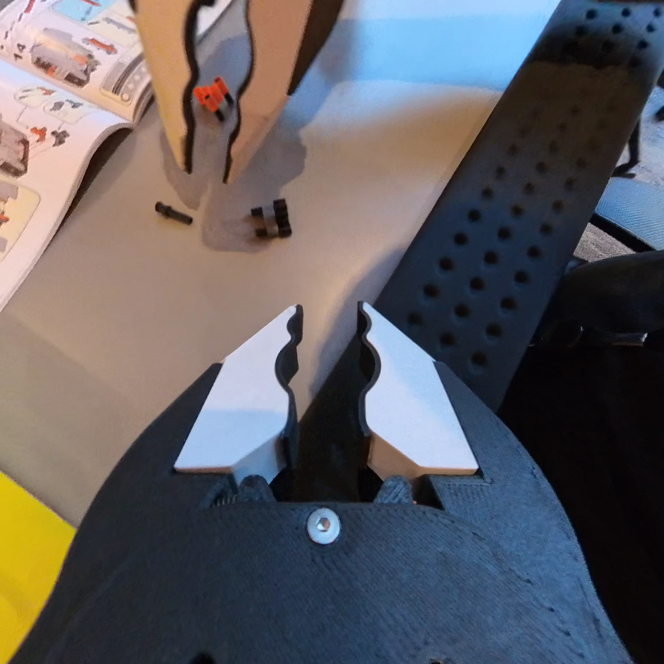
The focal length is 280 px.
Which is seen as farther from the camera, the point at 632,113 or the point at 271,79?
the point at 632,113

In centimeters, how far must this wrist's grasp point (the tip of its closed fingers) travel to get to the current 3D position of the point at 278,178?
11.9

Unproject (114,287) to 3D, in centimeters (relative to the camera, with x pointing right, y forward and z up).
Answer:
(-14.4, 18.5, 3.0)

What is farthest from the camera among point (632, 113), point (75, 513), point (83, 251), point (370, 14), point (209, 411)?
point (370, 14)

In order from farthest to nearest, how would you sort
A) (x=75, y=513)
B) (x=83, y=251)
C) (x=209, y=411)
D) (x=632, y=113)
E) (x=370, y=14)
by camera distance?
(x=370, y=14)
(x=632, y=113)
(x=83, y=251)
(x=75, y=513)
(x=209, y=411)

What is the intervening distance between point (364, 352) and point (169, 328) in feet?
0.467

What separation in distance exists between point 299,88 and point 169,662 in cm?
29.9

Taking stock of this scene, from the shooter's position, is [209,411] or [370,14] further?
[370,14]

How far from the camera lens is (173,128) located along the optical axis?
151 millimetres

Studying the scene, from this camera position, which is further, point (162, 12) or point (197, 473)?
point (162, 12)

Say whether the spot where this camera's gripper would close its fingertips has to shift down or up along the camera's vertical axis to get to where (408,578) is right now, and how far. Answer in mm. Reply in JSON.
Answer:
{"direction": "down", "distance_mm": 53}

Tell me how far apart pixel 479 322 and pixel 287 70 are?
0.574 ft

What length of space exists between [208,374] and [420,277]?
0.461 ft

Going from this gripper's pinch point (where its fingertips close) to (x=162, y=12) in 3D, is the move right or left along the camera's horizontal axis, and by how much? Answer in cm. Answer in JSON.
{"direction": "left", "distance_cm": 7.2}

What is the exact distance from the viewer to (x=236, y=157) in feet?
0.545

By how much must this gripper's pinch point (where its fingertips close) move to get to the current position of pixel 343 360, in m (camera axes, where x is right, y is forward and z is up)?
(0.008, 0.024, -0.032)

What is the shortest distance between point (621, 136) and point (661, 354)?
6.58 inches

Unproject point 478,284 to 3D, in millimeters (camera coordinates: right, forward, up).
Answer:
(95, 181, 31)

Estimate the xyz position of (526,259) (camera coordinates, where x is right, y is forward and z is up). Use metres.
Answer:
(0.130, 0.186, 0.049)

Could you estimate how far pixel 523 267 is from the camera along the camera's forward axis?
185mm

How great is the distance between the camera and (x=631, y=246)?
0.340 meters

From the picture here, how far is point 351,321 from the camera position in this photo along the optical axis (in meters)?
0.192

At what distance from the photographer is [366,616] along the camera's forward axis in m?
0.041

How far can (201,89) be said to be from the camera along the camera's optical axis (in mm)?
202

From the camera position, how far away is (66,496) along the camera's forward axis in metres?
0.163

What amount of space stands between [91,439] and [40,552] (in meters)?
0.054

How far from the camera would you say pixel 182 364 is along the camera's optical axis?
0.590 ft
